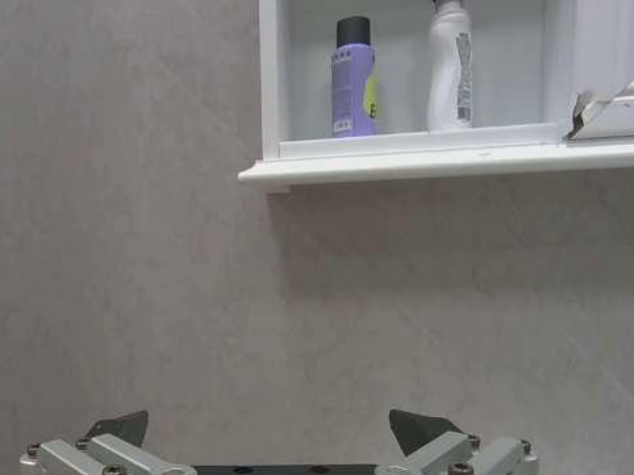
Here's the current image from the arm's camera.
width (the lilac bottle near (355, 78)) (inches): 1.3
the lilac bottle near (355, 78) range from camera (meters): 0.446
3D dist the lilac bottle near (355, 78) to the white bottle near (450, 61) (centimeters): 7.9
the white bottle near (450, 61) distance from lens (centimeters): 43.2
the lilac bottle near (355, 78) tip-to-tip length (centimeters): 10.0
